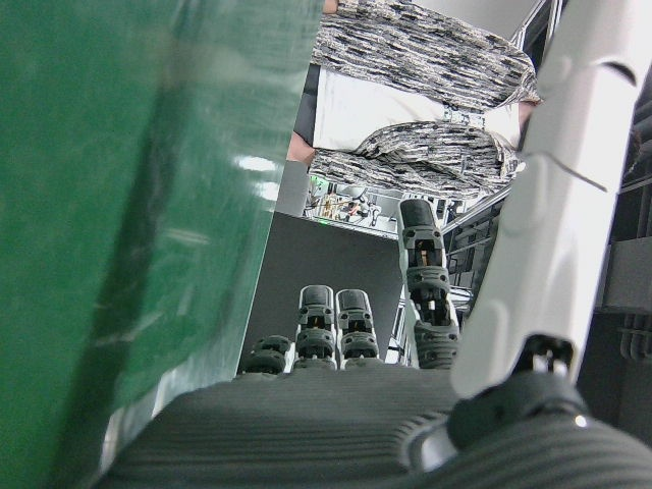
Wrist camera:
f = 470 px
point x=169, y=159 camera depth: 10.5 cm
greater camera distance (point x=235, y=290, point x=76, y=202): point x=235, y=290
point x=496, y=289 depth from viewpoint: 8.1 cm
